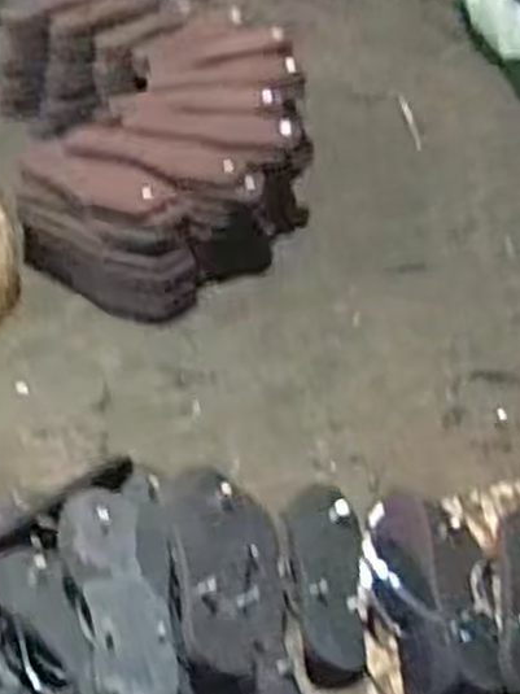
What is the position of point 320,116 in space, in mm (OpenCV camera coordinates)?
(116, -419, 1968)

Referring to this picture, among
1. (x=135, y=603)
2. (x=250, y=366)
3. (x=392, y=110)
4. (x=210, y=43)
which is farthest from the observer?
(x=392, y=110)

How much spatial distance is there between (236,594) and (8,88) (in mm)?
1232

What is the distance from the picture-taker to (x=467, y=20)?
204.9 centimetres

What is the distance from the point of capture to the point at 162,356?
1355 millimetres

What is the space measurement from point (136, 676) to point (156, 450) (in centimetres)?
40.7

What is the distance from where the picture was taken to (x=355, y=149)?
1861mm

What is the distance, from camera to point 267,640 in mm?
937

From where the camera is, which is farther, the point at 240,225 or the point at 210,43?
the point at 210,43

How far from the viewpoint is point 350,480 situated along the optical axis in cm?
121.1

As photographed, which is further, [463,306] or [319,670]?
[463,306]

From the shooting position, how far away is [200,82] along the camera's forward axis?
5.587ft

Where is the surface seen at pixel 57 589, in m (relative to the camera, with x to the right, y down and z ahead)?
(-0.191, 0.229, 0.945)

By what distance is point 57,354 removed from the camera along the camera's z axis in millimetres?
1363

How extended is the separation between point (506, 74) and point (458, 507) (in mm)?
1132

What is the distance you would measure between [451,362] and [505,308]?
0.160m

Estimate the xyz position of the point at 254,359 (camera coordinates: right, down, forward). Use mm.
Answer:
(-6, 20, 1364)

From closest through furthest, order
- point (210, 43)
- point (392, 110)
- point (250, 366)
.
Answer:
point (250, 366), point (210, 43), point (392, 110)

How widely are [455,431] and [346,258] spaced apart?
36.2 centimetres

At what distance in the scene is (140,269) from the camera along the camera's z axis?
1.398 m

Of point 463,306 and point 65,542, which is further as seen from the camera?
point 463,306

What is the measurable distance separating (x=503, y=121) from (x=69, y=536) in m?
1.156

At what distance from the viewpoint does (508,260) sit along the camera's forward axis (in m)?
1.531
